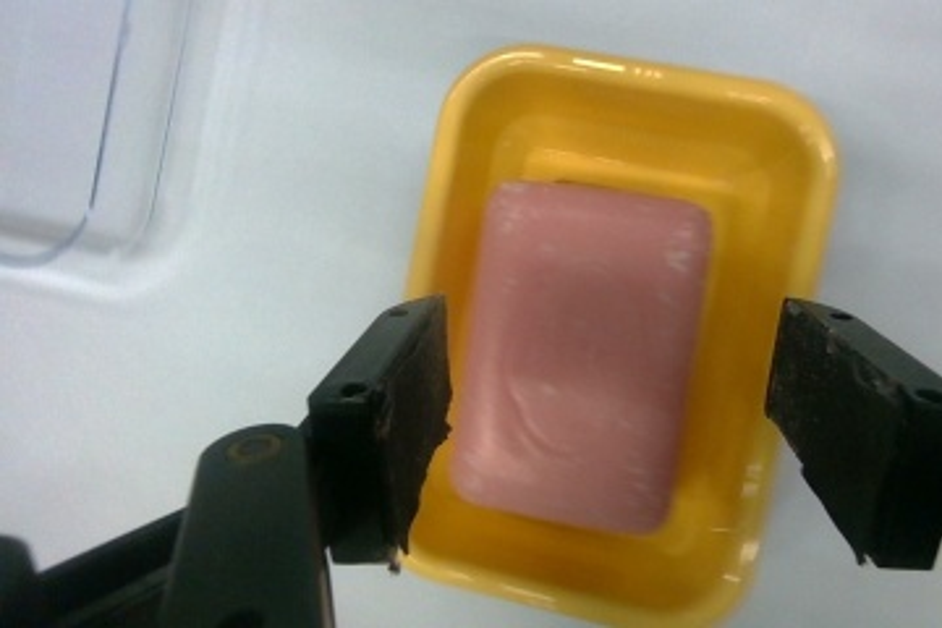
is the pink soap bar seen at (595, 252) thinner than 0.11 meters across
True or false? true
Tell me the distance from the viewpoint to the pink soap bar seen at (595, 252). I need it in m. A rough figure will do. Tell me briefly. Roughly 0.12 meters from the viewpoint.
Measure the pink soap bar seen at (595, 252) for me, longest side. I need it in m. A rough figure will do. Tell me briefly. 0.08 meters, roughly.
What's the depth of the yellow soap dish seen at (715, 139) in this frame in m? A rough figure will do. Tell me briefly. About 0.14 meters.
